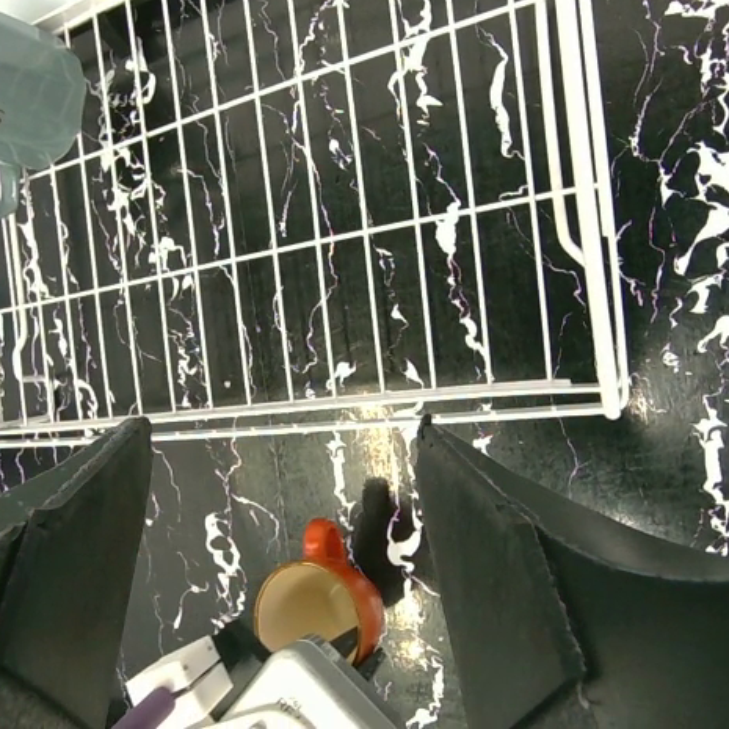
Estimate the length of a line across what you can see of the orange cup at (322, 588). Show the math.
True span ≈ 6.1 cm
Endpoints: (267, 580), (380, 597)
Apparent span = √((380 - 267)² + (597 - 580)²) = 114 px
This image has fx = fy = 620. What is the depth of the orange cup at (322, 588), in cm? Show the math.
Depth = focal length · true span / apparent span = 620 · 6.1 / 114 = 33.2 cm
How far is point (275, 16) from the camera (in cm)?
36.7
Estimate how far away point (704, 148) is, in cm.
27.4
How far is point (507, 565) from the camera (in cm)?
8.8
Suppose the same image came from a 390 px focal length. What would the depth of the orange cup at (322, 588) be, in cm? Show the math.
Depth = focal length · true span / apparent span = 390 · 6.1 / 114 = 20.9 cm
